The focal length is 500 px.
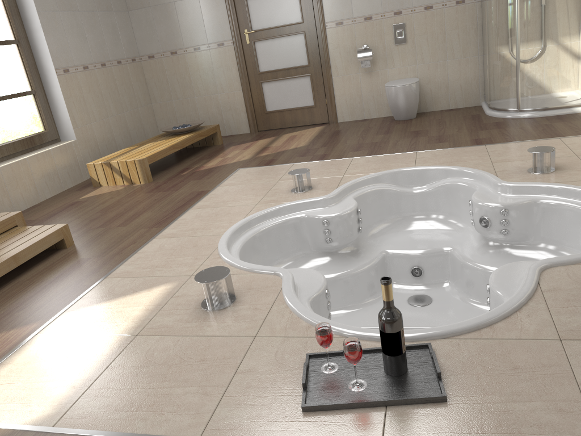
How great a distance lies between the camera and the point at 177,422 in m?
1.47

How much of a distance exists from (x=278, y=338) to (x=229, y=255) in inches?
32.2

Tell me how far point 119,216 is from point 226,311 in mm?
1880

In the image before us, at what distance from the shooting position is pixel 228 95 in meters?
5.93

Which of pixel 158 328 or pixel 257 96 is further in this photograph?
pixel 257 96

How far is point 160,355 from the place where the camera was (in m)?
1.81

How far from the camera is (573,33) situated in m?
4.07

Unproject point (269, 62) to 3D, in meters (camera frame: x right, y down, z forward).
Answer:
(-0.24, -1.76, 5.70)

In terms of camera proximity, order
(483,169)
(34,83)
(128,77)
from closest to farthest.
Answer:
(483,169)
(34,83)
(128,77)

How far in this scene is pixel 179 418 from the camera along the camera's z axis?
1.49 m

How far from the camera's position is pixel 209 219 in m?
3.19

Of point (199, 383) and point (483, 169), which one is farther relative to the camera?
point (483, 169)

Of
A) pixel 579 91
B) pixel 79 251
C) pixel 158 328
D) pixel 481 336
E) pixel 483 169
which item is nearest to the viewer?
pixel 481 336

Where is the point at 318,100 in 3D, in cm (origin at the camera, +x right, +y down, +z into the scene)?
(32, -133, 569)

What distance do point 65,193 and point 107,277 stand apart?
234 centimetres

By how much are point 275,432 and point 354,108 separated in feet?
15.3

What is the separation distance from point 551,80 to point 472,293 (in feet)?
7.67

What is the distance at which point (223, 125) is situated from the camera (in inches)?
239

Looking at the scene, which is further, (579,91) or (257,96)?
(257,96)

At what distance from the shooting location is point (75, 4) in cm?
500

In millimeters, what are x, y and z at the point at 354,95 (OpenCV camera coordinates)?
(710, -1355, 5551)

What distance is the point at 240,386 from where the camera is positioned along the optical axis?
5.17ft

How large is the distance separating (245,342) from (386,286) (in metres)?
0.64
